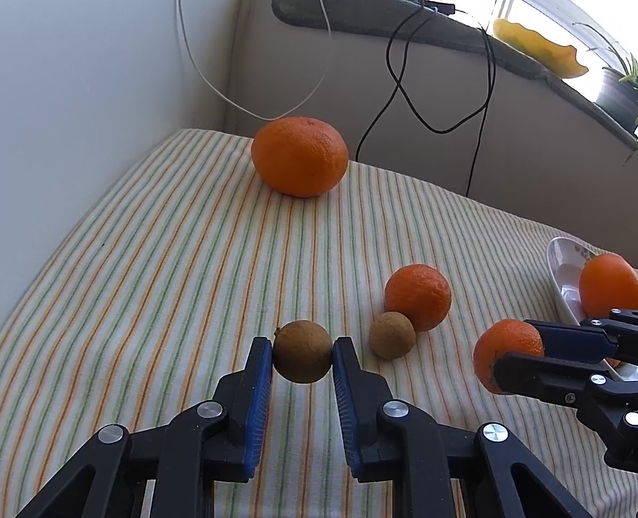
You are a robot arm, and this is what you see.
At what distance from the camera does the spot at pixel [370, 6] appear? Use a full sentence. Measured from the camera, the spot at pixel [370, 6] is 343mm away.
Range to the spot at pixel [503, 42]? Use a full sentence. The spot at pixel [503, 42] has a depth from the camera of 356mm.
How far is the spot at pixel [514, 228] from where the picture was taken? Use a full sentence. Judging by eye, the spot at pixel [514, 228] is 310mm from the camera.
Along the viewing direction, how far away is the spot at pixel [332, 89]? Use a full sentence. Looking through the camera, the spot at pixel [332, 89] is about 427mm away.
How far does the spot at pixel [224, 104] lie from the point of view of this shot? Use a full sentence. The distance from the camera to the spot at pixel [224, 104] is 443mm.
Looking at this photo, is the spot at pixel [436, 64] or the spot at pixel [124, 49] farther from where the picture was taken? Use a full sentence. As for the spot at pixel [436, 64] and the spot at pixel [124, 49], the farther away is the spot at pixel [436, 64].
